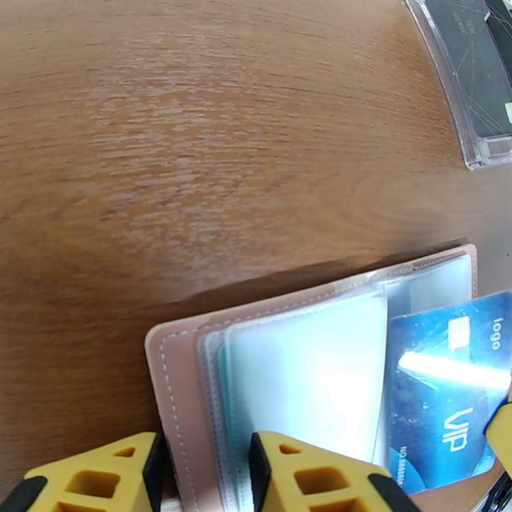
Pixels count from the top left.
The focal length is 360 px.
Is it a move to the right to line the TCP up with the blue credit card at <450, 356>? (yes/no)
yes
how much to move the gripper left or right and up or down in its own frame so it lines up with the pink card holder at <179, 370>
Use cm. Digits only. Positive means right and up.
(-1.1, 2.2)
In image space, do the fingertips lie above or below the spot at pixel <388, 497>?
above
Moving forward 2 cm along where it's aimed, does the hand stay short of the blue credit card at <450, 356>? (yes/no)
no
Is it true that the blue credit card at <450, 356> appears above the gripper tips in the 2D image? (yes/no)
yes
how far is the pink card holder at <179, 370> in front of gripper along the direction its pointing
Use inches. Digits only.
0.2
